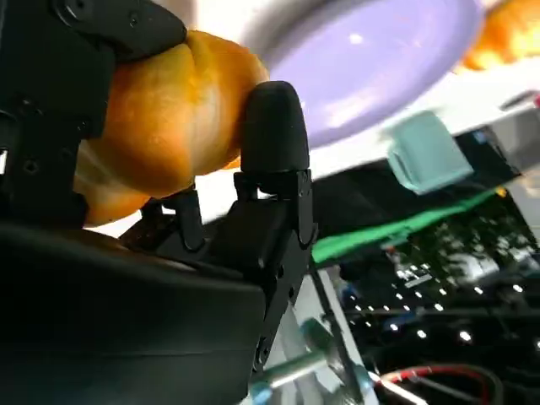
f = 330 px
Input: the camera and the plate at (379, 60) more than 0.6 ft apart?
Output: yes
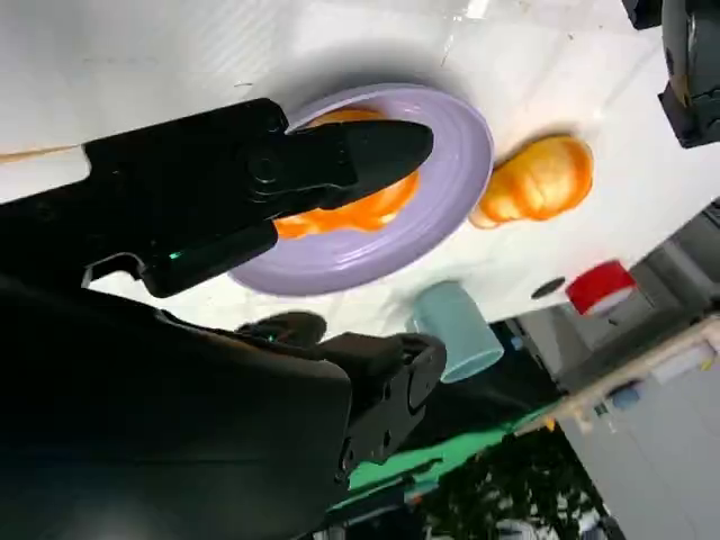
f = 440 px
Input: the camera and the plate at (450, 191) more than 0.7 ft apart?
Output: yes
